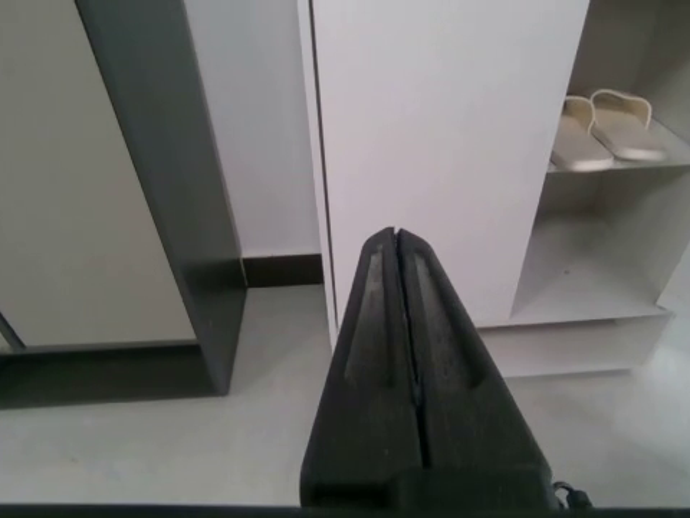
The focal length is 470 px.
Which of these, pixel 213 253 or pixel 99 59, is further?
pixel 213 253

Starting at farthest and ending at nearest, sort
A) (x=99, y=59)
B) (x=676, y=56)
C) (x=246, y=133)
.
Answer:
(x=246, y=133) > (x=676, y=56) > (x=99, y=59)

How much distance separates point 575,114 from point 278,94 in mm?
413

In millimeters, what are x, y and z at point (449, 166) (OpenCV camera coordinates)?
(104, -94, 478)

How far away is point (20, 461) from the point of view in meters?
0.63

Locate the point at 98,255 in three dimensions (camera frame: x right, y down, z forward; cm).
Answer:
(-27.3, -0.4, 52.4)

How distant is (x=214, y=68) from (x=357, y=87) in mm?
316

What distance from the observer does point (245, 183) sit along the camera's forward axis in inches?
29.92

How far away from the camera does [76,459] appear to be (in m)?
0.63

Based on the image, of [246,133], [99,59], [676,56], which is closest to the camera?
[99,59]

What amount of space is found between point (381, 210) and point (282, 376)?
34.9 cm

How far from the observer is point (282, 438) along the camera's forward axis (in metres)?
0.65

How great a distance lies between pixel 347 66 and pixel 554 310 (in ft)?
1.41

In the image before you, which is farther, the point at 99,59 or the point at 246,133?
the point at 246,133

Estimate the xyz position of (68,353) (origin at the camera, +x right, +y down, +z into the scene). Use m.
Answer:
(-0.421, 0.143, 0.717)

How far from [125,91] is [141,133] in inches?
1.67

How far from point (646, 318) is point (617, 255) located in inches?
3.98

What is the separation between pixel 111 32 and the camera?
1.349 feet

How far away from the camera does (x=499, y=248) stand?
0.54 m

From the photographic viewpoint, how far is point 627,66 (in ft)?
2.12

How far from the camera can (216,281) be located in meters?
0.69

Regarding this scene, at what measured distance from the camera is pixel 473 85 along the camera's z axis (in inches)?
16.98

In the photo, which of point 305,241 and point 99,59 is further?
point 305,241
